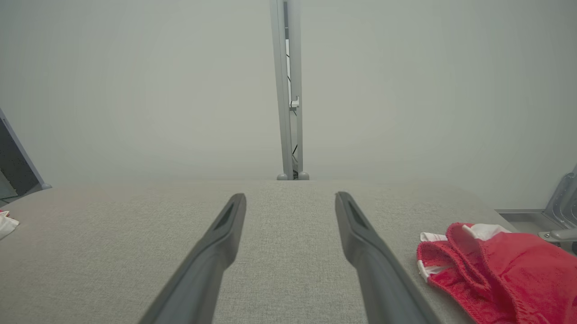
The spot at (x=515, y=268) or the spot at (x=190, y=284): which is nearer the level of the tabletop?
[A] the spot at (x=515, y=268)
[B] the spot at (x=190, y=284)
[A] the spot at (x=515, y=268)
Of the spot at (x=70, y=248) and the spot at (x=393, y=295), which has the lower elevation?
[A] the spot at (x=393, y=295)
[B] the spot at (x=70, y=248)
[B] the spot at (x=70, y=248)
